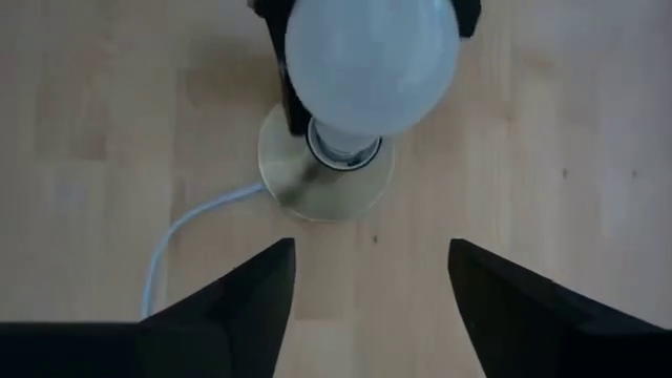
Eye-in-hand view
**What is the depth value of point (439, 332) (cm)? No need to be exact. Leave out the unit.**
26

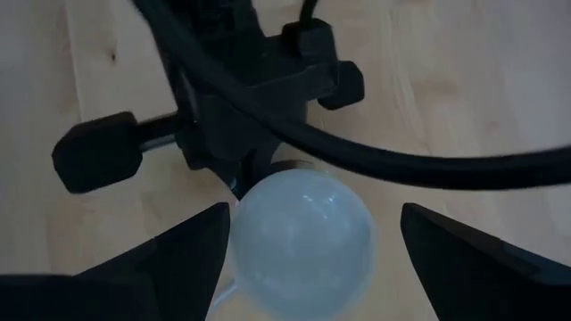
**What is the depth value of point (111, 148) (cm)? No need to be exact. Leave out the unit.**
16

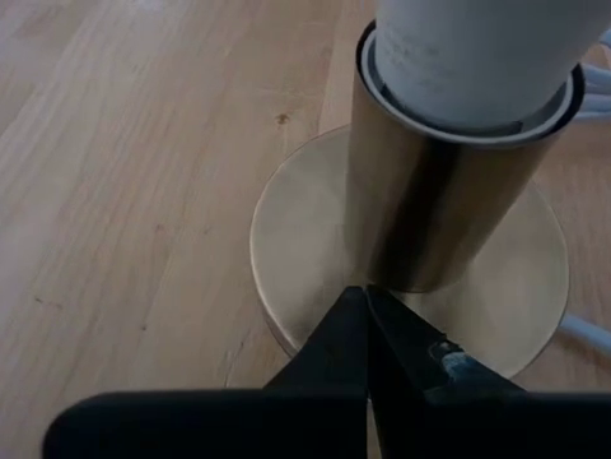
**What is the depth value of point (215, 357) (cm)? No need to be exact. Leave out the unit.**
12

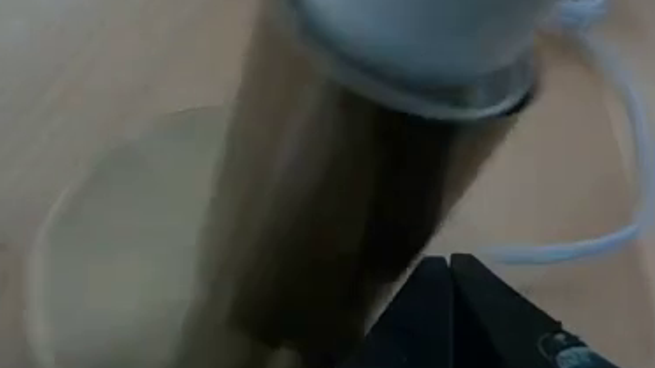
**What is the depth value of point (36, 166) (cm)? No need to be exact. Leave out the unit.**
17

